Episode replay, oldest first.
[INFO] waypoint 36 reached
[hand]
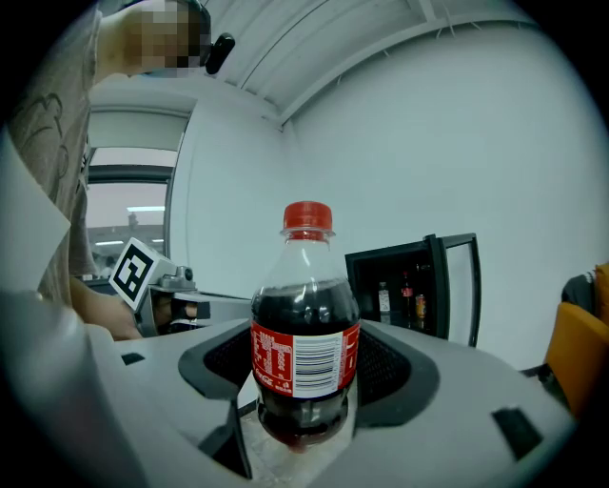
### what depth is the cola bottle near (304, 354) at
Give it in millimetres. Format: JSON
{"result_mm": 65}

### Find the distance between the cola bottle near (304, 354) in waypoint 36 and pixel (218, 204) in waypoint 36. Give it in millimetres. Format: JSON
{"result_mm": 1018}

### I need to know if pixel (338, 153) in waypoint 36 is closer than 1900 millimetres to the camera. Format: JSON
{"result": true}

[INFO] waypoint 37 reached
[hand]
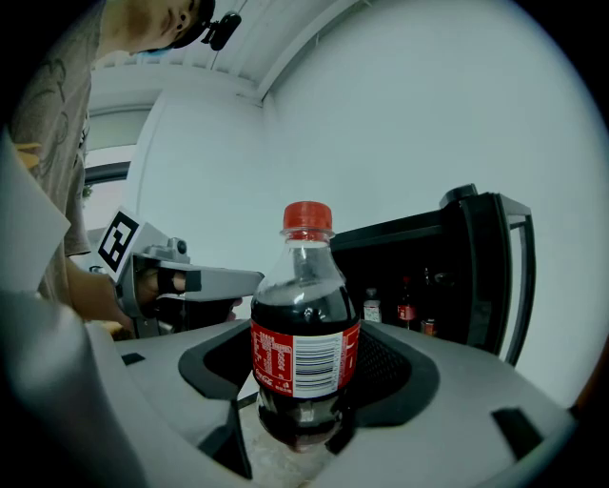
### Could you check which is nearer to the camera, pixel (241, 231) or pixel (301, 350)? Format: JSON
{"result": "pixel (301, 350)"}

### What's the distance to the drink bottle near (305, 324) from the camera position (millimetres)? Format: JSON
{"result_mm": 69}

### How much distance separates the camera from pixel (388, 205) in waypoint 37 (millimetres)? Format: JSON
{"result_mm": 513}

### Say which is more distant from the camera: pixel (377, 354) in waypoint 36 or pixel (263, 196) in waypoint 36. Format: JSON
{"result": "pixel (263, 196) in waypoint 36"}

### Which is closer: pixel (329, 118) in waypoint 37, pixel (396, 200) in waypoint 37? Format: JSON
{"result": "pixel (396, 200) in waypoint 37"}

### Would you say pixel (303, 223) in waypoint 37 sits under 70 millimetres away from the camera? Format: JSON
{"result": false}

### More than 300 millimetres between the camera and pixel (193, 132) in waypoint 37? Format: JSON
{"result": true}

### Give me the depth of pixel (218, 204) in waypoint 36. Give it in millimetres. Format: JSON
{"result_mm": 845}

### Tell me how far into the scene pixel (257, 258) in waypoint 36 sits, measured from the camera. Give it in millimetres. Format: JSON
{"result_mm": 959}

